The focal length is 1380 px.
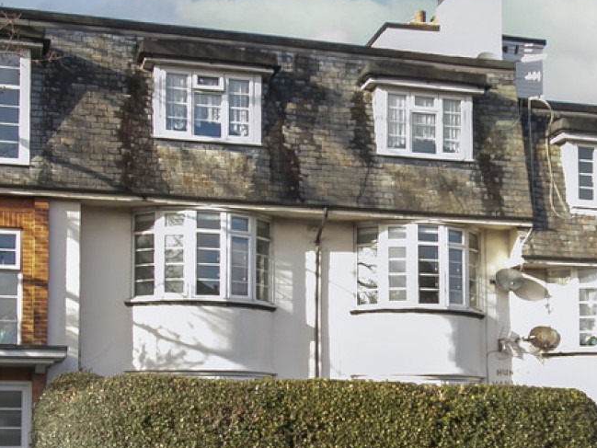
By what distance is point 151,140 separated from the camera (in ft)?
80.6

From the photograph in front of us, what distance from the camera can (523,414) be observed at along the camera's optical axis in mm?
19072

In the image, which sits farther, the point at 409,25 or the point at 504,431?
the point at 409,25

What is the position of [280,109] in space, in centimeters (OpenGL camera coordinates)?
(-33, 211, -2553)

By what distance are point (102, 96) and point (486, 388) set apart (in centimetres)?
925

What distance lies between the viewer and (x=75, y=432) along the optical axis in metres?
18.3

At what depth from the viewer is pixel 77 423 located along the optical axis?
18349 millimetres

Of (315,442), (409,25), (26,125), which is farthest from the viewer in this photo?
(409,25)

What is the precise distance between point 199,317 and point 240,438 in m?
6.09

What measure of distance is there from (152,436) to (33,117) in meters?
8.23

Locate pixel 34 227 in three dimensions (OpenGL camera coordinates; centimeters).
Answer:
(-439, -7, -2362)

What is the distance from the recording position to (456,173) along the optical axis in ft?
84.7

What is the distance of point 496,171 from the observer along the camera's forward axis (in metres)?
26.1

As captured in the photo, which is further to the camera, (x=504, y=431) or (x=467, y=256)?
(x=467, y=256)

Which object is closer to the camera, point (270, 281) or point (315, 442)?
point (315, 442)

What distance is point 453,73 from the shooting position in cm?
2610

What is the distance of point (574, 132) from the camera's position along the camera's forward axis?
87.4 ft

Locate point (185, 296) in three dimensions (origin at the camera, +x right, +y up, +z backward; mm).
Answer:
(-1915, -1242, -23785)

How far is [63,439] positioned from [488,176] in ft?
34.2

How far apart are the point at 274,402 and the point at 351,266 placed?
7515 millimetres

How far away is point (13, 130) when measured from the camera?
78.3 feet

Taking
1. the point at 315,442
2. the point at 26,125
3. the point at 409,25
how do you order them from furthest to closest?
1. the point at 409,25
2. the point at 26,125
3. the point at 315,442

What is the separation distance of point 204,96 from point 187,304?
384 cm
